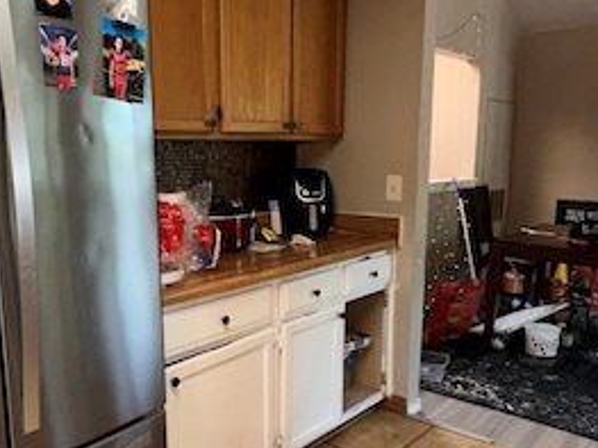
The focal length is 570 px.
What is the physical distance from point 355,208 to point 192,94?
1.13 meters

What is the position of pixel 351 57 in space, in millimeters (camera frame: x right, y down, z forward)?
(230, -796, 2843)

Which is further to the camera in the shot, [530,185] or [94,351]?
[530,185]

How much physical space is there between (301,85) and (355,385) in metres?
1.52

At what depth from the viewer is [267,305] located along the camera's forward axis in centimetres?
203

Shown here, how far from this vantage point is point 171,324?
64.7 inches

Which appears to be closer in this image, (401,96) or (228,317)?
(228,317)

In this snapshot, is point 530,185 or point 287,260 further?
point 530,185

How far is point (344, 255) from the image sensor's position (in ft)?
7.73

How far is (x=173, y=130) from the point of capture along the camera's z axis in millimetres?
2032

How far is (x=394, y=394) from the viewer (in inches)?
113

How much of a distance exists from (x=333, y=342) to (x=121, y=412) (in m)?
1.21

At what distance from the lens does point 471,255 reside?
13.4 ft

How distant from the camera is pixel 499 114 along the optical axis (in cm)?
520

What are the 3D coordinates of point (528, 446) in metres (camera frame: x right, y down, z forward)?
(0.99, 0.99, 2.58)

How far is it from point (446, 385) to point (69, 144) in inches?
105

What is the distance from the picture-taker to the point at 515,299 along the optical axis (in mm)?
4340

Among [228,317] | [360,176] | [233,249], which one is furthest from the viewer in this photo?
[360,176]

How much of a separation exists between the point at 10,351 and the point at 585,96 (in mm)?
5180

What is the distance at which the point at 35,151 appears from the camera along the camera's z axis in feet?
3.65

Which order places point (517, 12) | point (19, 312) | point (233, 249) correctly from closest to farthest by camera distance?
point (19, 312)
point (233, 249)
point (517, 12)

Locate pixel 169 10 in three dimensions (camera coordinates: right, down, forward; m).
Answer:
(-0.47, -0.74, 1.99)

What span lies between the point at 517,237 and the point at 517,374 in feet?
2.78
